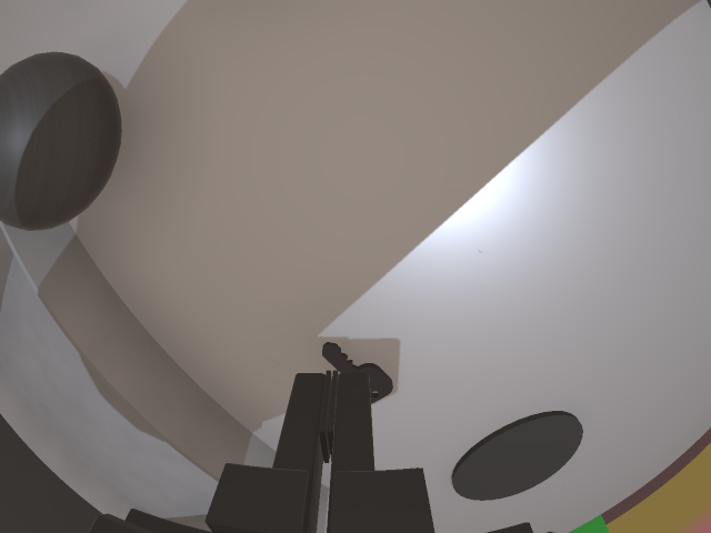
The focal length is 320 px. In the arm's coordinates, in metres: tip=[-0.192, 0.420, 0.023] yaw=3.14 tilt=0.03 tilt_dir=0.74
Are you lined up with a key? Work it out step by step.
Key: pixel (347, 365)
Where the gripper would land: (338, 348)
Gap right in the image ≈ 0.003 m
Gap up in the image ≈ -0.009 m
Image right, in the arm's axes = (cos(yaw), sin(yaw)) = (cos(3.14), sin(3.14)) = (-1.000, 0.002)
Image up, in the arm's axes = (-sin(yaw), cos(yaw)) = (-0.002, -1.000)
Move = gap right × image right + gap up × image up = 0.003 × (-1.000, 0.002) + (-0.009) × (-0.002, -1.000) = (-0.003, 0.009) m
Goal = tip + move = (-0.192, 0.420) + (-0.003, 0.009) = (-0.195, 0.429) m
Length of the move = √((-0.003)² + 0.009²) = 0.009 m
Lined up (within 0.02 m)? 0.009 < 0.02, so yes
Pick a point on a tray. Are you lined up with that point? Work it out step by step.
Tray: pixel (88, 409)
Where the gripper would land: (338, 348)
Gap right in the image ≈ -0.194 m
Gap up in the image ≈ -0.071 m
Image right, in the arm's axes = (cos(yaw), sin(yaw)) = (cos(3.14), sin(3.14)) = (-1.000, 0.002)
Image up, in the arm's axes = (-sin(yaw), cos(yaw)) = (-0.002, -1.000)
Move = gap right × image right + gap up × image up = -0.194 × (-1.000, 0.002) + (-0.071) × (-0.002, -1.000) = (0.194, 0.071) m
Goal = tip + move = (-0.192, 0.420) + (0.194, 0.071) = (0.002, 0.491) m
Length of the move = √(0.194² + 0.071²) = 0.207 m
Lined up (within 0.02 m)? 0.207 ≥ 0.02, so no
